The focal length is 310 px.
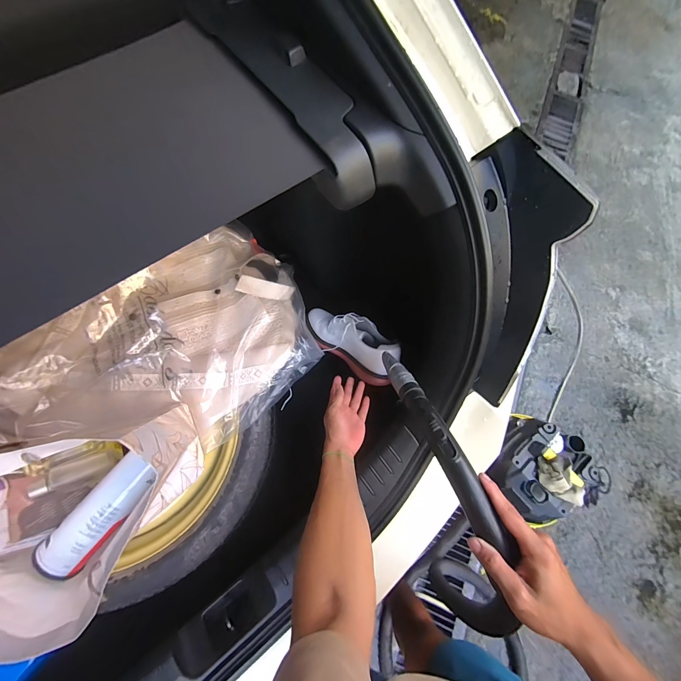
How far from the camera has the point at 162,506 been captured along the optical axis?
0.553 m

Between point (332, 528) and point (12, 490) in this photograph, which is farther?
point (12, 490)

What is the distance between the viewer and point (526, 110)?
2.003 meters

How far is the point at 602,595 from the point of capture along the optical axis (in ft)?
3.532

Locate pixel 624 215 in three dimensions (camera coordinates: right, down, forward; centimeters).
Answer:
(160.2, -70.8, 173.2)

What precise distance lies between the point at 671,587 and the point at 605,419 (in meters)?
0.584

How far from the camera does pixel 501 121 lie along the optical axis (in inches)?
14.73

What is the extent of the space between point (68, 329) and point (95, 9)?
0.521m

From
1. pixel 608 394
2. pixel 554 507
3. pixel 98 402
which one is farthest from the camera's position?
pixel 608 394

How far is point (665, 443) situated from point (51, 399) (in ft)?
6.599

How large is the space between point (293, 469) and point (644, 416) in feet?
4.903

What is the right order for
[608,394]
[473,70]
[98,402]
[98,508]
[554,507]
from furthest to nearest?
[608,394]
[554,507]
[98,402]
[98,508]
[473,70]

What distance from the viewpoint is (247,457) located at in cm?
62.5

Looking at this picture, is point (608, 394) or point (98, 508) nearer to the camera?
point (98, 508)

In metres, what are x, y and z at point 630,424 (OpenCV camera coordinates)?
(1.215, 0.351, 1.284)

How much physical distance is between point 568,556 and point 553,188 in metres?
1.360

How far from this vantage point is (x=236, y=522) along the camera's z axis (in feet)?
1.965

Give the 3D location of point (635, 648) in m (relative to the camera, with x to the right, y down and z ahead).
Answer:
(0.989, 1.035, 1.029)

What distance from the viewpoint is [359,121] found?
0.374m

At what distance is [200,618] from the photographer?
0.517 m

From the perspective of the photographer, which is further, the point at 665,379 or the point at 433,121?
the point at 665,379

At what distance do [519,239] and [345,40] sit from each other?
0.324 metres

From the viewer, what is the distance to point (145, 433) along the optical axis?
424 mm
